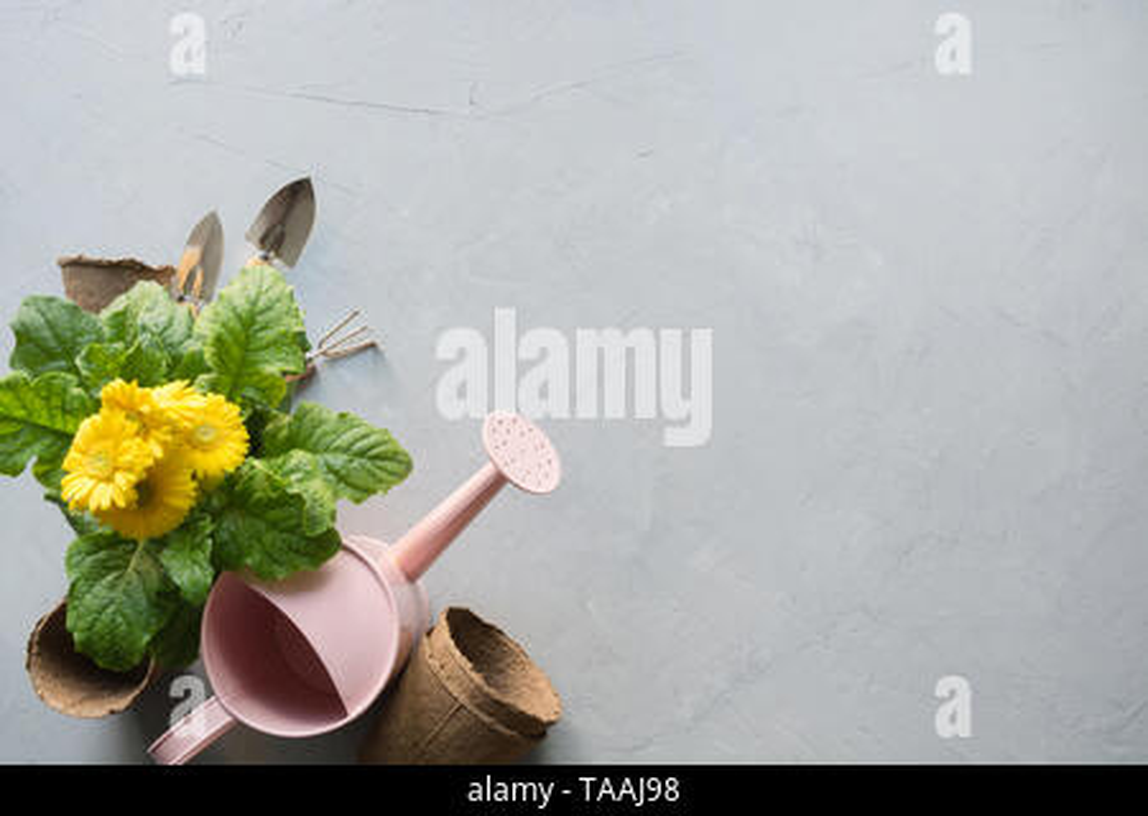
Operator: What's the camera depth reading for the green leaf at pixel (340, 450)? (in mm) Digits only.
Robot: 911
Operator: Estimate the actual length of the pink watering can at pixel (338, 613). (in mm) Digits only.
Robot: 292
